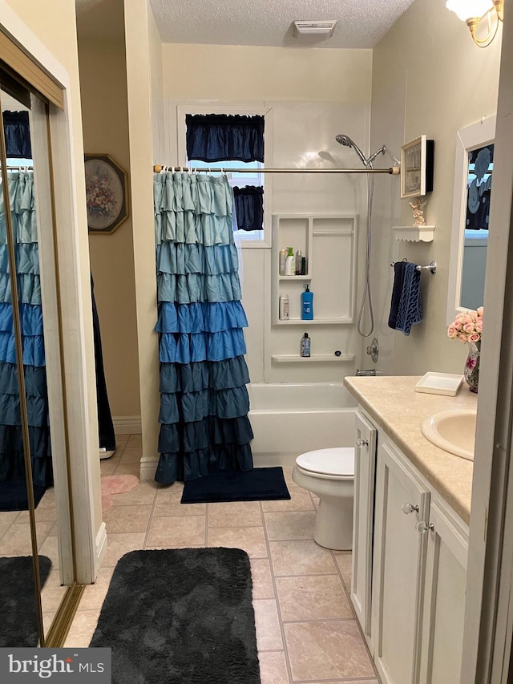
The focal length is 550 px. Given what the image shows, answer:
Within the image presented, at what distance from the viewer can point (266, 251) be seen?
4082 millimetres

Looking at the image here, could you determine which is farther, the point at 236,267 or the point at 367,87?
the point at 367,87

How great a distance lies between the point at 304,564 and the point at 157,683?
2.97 ft

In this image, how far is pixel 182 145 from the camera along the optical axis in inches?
154

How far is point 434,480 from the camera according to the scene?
4.33 ft

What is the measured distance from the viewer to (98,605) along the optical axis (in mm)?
2273

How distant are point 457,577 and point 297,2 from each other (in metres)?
3.08

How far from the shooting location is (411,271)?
2.92 meters

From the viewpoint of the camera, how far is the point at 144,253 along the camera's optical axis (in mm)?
3258

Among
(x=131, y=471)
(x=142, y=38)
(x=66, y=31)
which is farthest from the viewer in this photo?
(x=131, y=471)

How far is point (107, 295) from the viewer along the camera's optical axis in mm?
4113

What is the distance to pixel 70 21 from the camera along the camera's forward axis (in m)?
2.18

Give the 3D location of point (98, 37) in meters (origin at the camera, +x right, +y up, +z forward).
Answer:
(-1.05, 2.03, 3.69)

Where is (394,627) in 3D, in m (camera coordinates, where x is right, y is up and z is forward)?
(0.41, -0.85, 1.66)

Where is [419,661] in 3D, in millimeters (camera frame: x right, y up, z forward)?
(423, -830, 1436)

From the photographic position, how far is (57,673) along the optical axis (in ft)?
5.72

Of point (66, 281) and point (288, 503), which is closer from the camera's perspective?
point (66, 281)

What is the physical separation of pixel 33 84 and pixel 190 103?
224cm

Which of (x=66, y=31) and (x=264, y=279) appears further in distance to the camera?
(x=264, y=279)

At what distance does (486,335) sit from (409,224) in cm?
262

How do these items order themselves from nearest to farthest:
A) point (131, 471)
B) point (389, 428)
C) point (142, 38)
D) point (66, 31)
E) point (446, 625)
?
point (446, 625), point (389, 428), point (66, 31), point (142, 38), point (131, 471)

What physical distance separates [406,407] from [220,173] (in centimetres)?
198

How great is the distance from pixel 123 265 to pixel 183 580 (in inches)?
94.1
